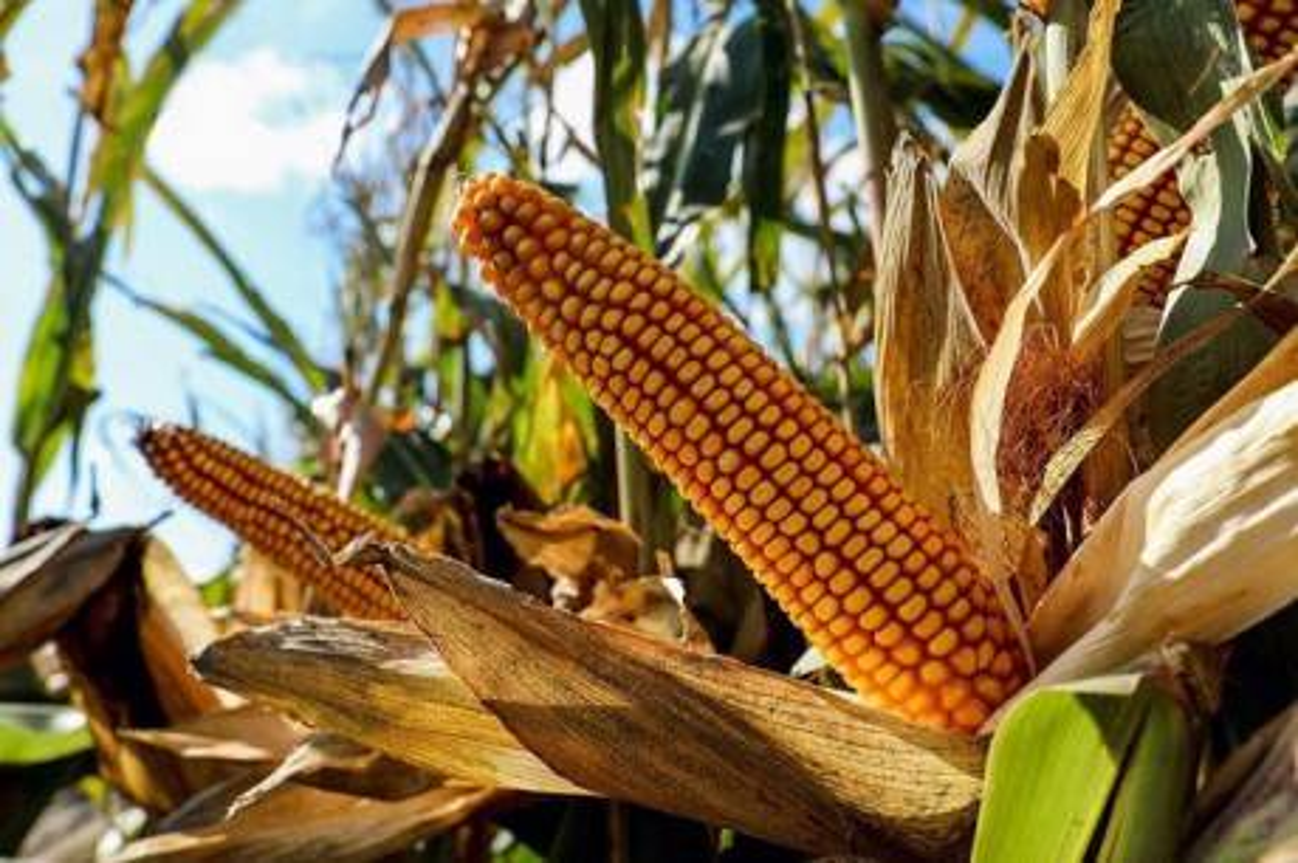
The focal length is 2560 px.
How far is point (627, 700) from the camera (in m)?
0.625
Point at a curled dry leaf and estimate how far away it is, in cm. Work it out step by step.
Position in the image: (924, 345)
Endpoints: (904, 142), (949, 525)
Apparent size = √((949 − 904)² + (525 − 142)²) = 386 px
Actual size ≈ 10.4 cm
Depth = focal length × actual size / apparent size = 2560 × 10.4 / 386 = 69.0 cm
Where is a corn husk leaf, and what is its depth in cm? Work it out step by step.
Position in the image: (379, 698)
Endpoints: (224, 638), (579, 791)
Apparent size = √((579 − 224)² + (791 − 638)²) = 387 px
Actual size ≈ 10.2 cm
Depth = focal length × actual size / apparent size = 2560 × 10.2 / 387 = 67.5 cm
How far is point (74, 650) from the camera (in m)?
0.973
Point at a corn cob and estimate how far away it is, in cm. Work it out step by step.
Position in the image: (754, 458)
Endpoints: (472, 181), (997, 700)
Apparent size = √((997 − 472)² + (700 − 181)²) = 738 px
Actual size ≈ 18.8 cm
Depth = focal length × actual size / apparent size = 2560 × 18.8 / 738 = 65.2 cm
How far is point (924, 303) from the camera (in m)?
0.692
